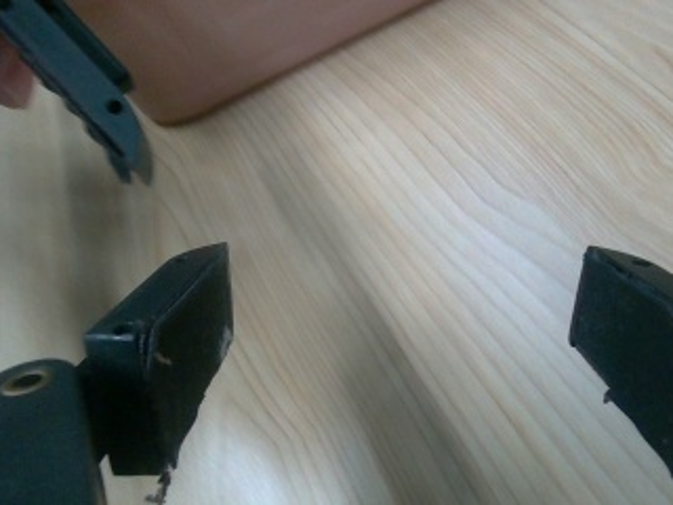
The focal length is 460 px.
Q1. If you measured from the camera, would point (575,127) or point (617,413) be closer?
A1. Point (617,413).

Q2. Checking: how far is point (26,129) from my camera right now?
A2. 278 mm.

Q3. Point (617,413) to point (644,59), how far?
A3. 155 mm.

Q4. Depth of point (541,272) from the viewer?
A4. 153 mm.

Q5. Tell me the distance between point (15,83) and point (526,152).
A5. 172 mm.

